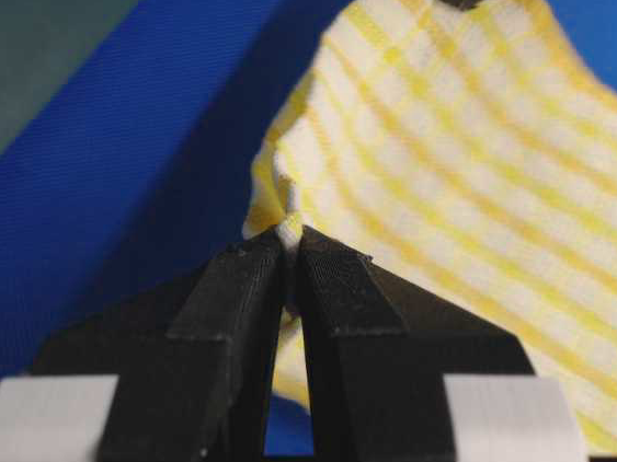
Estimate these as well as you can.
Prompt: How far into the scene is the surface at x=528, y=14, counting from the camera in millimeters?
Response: Approximately 217 mm.

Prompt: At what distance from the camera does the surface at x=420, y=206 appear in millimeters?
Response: It's 200 mm away.

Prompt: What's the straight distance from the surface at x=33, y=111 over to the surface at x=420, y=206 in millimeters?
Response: 114 mm or so.

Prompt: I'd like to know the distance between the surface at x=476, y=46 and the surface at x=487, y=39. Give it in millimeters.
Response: Close to 4 mm.

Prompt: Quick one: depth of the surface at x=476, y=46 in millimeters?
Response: Depth: 213 mm.

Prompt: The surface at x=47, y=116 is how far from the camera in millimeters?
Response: 198 mm from the camera.

